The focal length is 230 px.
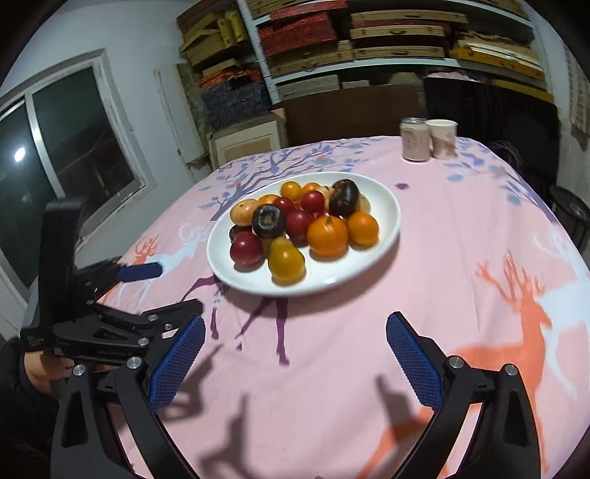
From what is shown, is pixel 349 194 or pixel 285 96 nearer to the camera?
pixel 349 194

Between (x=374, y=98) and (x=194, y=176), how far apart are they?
53.19 inches

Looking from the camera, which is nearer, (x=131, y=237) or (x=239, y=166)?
(x=239, y=166)

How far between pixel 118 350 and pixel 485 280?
307 millimetres

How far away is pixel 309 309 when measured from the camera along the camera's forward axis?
21.9cm

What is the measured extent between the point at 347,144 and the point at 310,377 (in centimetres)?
57.8

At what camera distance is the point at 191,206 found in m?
0.51

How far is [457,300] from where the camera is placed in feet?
0.56

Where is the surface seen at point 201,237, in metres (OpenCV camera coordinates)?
(-0.175, -0.026, 0.391)

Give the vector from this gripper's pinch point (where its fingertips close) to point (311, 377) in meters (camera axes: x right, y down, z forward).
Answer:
(0.011, 0.066, 0.035)

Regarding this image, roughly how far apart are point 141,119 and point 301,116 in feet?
3.47

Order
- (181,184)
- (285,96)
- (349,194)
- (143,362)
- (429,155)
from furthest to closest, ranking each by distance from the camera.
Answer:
(181,184)
(285,96)
(429,155)
(349,194)
(143,362)

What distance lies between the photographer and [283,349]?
7.58 inches

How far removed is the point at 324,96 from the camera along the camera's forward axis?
1117mm

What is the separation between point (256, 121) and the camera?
1326 mm

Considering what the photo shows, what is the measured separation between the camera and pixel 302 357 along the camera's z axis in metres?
0.18

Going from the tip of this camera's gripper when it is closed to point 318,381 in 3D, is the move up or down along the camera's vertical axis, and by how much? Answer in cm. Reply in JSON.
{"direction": "down", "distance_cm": 6.7}

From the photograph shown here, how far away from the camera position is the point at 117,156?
103.8 cm

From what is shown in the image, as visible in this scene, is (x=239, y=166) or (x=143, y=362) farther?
(x=239, y=166)

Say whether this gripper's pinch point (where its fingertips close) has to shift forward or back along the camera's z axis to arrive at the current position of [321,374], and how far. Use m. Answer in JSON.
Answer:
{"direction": "forward", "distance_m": 0.035}

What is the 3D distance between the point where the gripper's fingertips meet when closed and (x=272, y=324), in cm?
9.7

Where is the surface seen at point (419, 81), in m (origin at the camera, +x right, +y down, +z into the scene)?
(0.719, -0.988, 0.898)

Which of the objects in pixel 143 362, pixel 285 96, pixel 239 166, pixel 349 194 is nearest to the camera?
pixel 143 362

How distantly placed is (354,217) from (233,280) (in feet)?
0.48

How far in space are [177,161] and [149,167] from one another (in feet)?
0.77

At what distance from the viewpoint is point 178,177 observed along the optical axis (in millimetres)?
1406

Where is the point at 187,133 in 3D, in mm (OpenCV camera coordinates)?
(-809, -873, 1384)
